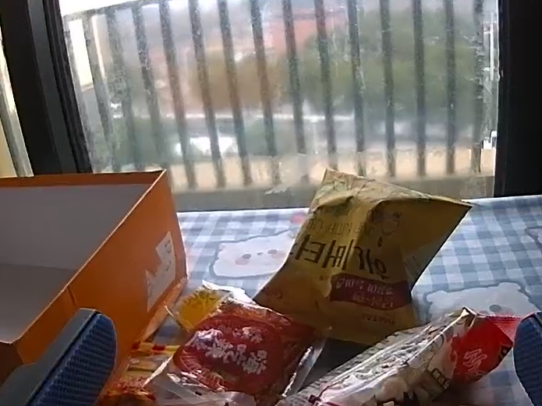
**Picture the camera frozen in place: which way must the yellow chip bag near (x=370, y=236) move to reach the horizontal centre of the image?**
left

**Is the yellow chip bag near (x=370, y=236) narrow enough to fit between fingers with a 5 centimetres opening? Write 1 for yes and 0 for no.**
0

